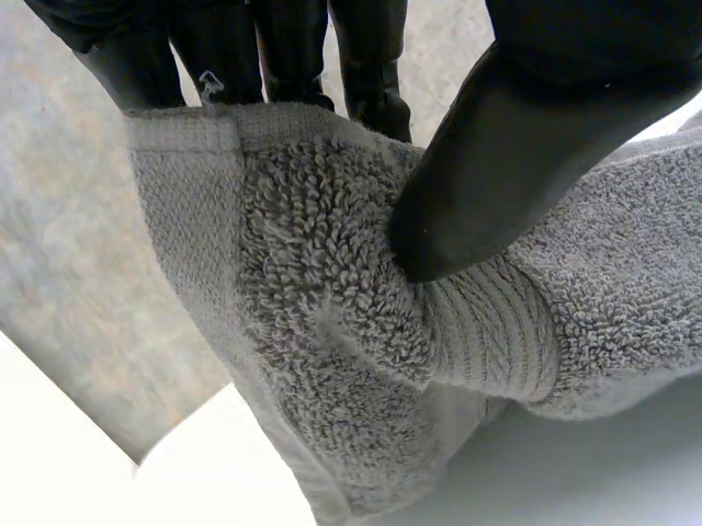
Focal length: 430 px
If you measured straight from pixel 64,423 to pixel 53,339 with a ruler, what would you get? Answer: Approx. 12.6 cm.
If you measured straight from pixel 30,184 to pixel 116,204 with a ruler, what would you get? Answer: Approx. 11.1 cm.
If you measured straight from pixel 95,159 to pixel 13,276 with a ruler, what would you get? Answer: Approx. 20.2 cm.
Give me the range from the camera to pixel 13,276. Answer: Approx. 60.3 cm.
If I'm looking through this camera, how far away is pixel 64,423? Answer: Approx. 57.6 cm.
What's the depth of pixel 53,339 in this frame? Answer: Approx. 62.5 cm.
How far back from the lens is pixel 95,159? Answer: Approx. 62.0 cm.
